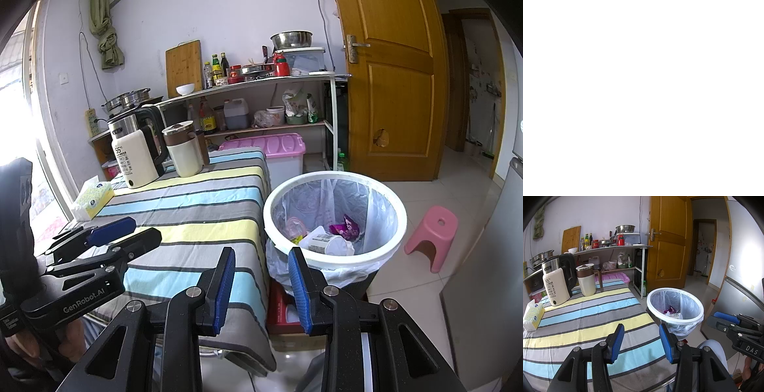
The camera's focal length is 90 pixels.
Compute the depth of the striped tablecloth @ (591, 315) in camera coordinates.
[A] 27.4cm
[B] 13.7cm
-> A
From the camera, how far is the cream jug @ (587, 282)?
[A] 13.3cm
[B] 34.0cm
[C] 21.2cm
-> B
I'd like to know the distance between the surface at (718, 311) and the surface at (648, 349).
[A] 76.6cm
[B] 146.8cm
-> A
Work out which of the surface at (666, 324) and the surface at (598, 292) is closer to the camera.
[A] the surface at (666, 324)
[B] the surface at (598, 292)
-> A
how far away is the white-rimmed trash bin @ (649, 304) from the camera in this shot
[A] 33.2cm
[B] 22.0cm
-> A
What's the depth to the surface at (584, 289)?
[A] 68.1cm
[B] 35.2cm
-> B
